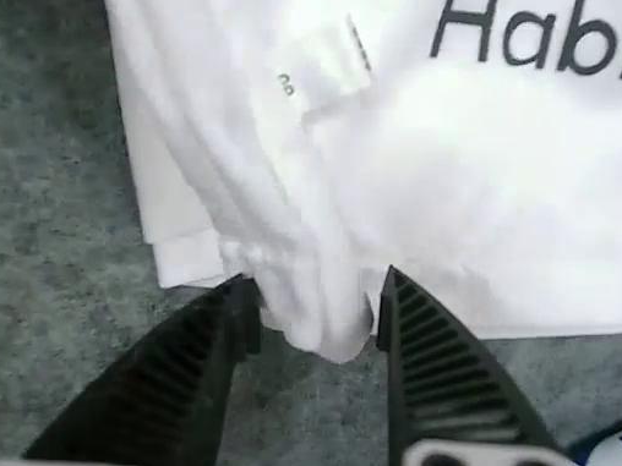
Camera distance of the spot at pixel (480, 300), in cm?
15.9 cm
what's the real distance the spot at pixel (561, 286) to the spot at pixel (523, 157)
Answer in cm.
4.1 cm
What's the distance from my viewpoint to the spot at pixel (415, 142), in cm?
14.1 cm
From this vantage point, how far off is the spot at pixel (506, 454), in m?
0.081 m
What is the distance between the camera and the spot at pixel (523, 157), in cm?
15.1 cm
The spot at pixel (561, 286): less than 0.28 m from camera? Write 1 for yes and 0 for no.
1
